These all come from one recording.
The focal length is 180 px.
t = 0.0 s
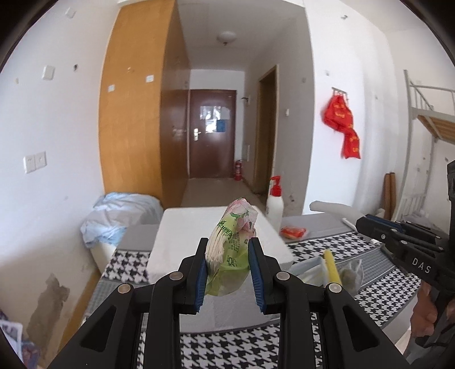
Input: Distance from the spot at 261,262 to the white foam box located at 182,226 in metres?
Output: 0.21
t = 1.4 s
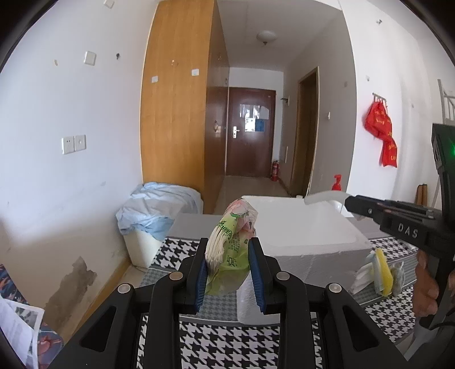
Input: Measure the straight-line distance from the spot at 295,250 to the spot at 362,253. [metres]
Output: 0.10
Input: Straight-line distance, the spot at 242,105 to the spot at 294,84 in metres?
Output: 1.27
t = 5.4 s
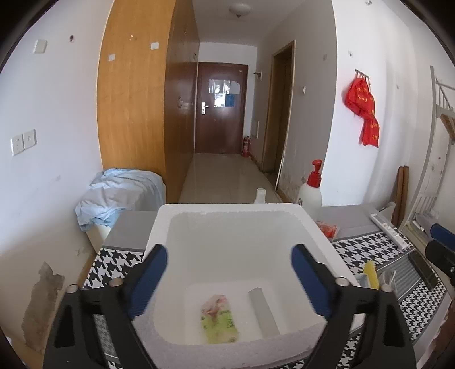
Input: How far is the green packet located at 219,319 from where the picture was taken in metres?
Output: 0.20
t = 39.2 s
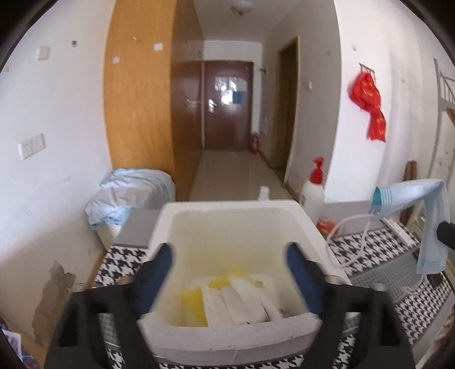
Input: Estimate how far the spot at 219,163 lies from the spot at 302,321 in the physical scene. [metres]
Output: 3.01
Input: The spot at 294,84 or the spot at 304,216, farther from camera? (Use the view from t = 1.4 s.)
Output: spot at 294,84
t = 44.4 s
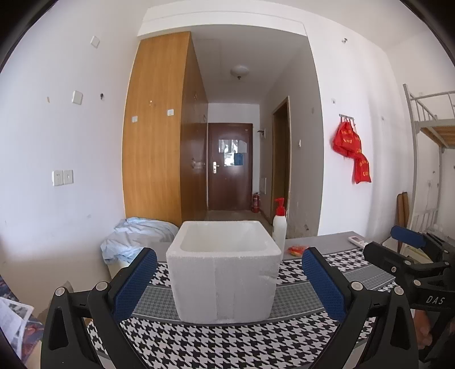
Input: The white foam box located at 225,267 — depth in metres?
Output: 0.24
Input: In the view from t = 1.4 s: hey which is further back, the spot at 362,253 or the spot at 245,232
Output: spot at 362,253
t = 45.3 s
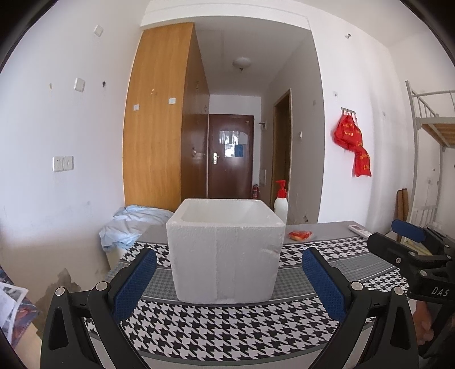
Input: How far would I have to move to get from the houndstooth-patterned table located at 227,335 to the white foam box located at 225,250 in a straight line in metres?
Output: 0.14
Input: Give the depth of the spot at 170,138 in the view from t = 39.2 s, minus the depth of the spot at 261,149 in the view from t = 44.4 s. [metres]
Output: -2.55
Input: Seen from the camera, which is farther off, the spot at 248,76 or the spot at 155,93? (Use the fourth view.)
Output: spot at 248,76
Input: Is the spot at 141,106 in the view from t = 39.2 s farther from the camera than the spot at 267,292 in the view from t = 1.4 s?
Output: Yes.
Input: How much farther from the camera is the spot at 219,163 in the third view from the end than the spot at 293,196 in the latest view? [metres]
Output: 0.91
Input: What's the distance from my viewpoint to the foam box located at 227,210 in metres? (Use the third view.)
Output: 0.20
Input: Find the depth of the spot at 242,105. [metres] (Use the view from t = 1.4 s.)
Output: 3.42
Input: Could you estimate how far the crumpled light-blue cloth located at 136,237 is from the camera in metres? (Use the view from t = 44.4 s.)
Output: 1.19
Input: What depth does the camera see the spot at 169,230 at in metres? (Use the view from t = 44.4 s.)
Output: 1.39
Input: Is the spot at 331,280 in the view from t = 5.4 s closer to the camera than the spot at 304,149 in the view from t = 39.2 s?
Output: Yes.
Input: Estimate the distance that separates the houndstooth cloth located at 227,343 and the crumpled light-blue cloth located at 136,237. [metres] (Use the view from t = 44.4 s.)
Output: 1.20
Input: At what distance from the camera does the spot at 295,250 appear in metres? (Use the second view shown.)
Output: 0.18
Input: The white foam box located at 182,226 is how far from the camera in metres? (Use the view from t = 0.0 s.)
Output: 0.27
